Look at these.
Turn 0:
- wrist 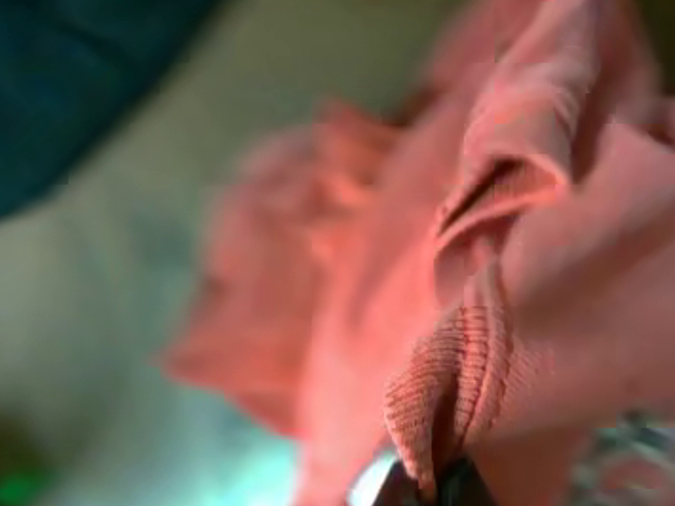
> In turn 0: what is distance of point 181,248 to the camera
30.9 cm
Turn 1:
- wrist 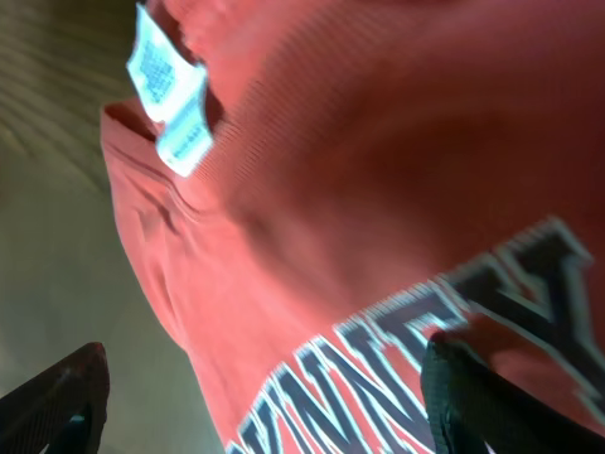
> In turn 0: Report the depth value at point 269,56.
30.4 cm
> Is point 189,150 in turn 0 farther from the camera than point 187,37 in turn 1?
yes
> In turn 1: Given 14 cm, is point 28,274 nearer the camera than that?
no
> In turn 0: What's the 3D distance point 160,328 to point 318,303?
8.6 cm
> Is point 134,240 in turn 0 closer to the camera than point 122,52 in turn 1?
no
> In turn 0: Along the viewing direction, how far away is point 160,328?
30.9 cm
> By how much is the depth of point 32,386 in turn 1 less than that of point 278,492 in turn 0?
21.4 cm
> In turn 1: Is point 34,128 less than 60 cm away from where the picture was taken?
yes
